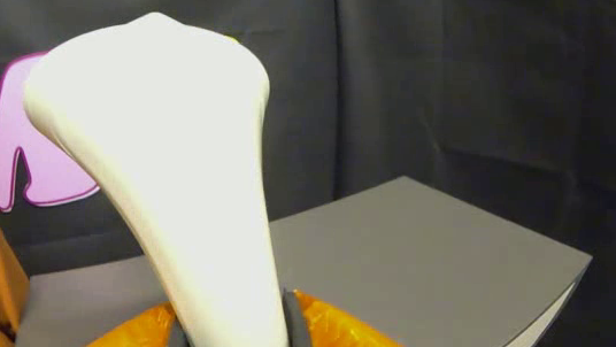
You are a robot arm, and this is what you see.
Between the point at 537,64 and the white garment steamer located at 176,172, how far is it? 73.5 centimeters
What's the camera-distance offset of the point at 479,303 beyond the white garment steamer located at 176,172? 16.7 centimeters
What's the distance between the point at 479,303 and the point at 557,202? 52.5 centimeters
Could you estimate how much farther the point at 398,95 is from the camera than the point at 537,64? 26.8 centimeters
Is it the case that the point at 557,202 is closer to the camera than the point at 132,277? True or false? false
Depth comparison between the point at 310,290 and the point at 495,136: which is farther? the point at 495,136
